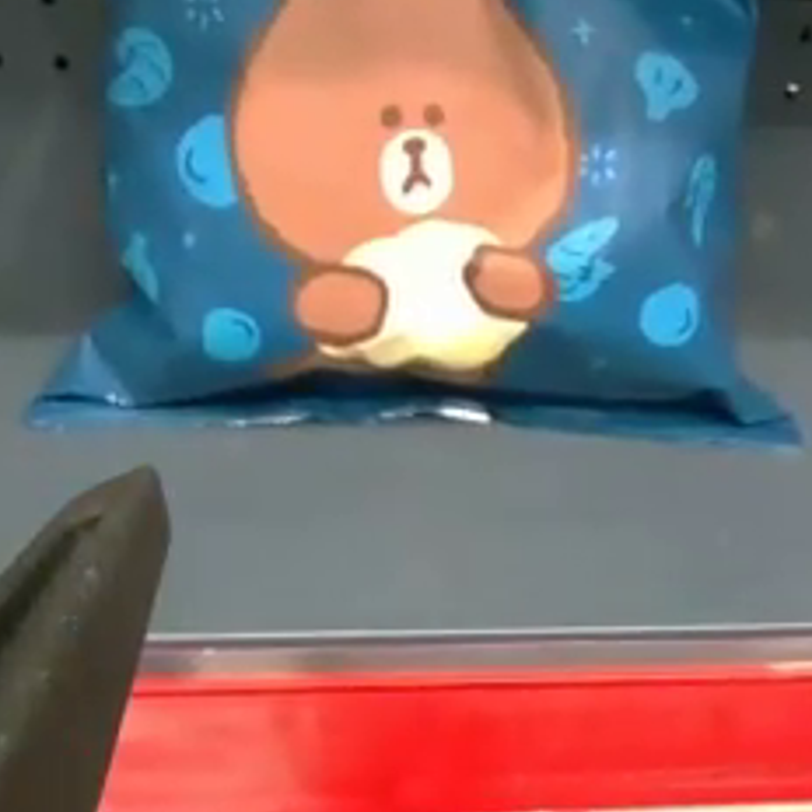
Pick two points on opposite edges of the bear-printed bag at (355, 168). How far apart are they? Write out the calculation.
Physical span ≈ 16.9 cm
Edges: (107, 161), (736, 179)
Apparent span = √((736 - 107)² + (179 - 161)²) = 629 px
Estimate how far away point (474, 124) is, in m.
0.28
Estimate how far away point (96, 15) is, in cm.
44.2
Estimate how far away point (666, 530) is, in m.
0.32
